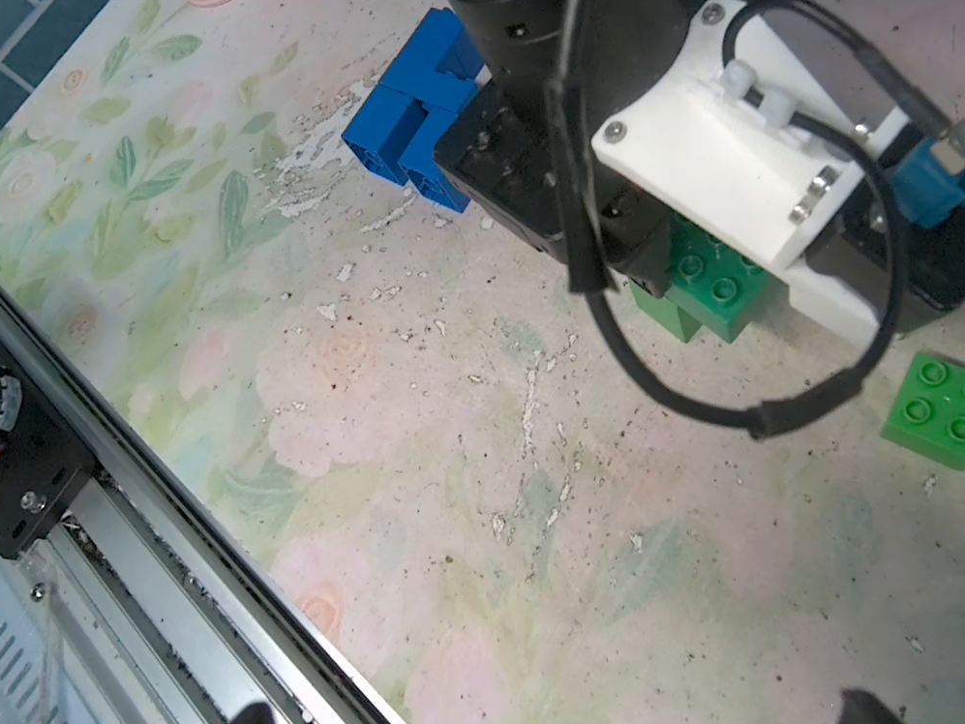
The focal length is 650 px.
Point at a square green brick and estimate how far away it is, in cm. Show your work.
Position in the image: (948, 400)
Endpoints: (924, 455), (962, 367)
Size in pixels = √((962 − 924)² + (455 − 367)²) = 96 px
Real size ≈ 3.5 cm
Distance = focal length × real size ÷ size in pixels = 650 × 3.5 ÷ 96 = 23.7 cm
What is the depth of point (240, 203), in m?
0.44
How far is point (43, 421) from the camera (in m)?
0.41
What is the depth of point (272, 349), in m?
0.39
